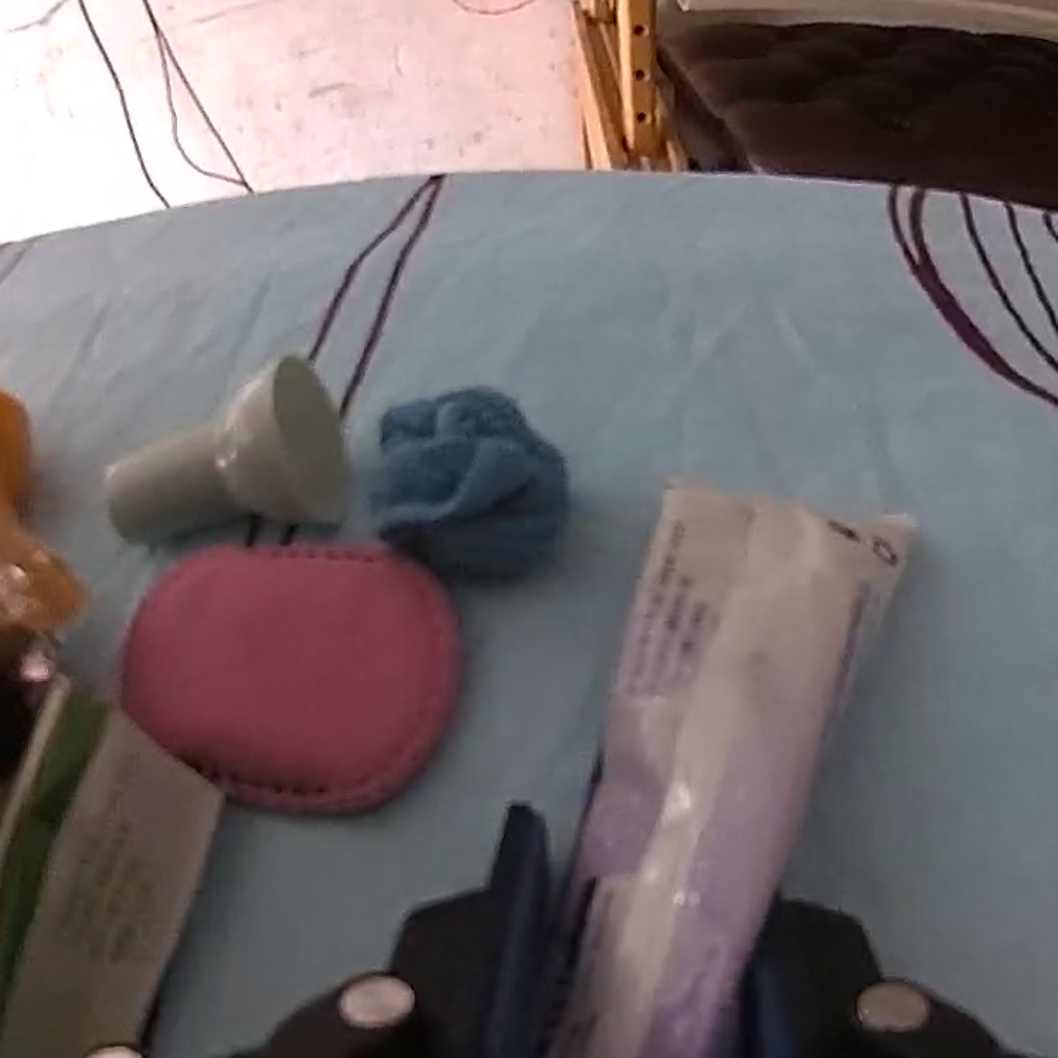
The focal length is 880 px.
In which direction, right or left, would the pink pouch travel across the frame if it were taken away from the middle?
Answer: left
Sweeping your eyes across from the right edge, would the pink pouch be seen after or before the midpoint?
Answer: after
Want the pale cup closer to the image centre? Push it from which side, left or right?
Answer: left
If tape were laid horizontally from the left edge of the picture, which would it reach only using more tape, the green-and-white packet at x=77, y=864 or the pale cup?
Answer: the pale cup
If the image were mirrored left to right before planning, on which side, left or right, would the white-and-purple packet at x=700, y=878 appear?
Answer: left
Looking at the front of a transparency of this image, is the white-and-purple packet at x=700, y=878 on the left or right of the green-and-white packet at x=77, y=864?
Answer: right
